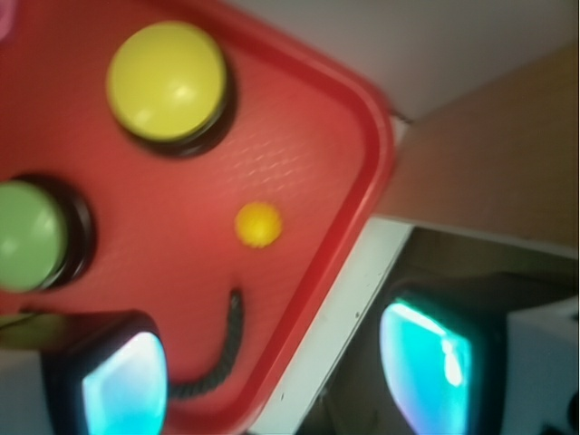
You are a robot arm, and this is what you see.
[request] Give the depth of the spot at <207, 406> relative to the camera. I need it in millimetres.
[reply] 226mm
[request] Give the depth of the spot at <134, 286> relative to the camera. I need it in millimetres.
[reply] 214mm
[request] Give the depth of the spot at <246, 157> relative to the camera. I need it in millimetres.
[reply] 212mm
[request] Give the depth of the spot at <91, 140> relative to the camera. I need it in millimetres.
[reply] 205mm
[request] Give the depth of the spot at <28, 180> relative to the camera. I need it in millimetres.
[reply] 204mm
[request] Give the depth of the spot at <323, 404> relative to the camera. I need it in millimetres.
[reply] 231mm
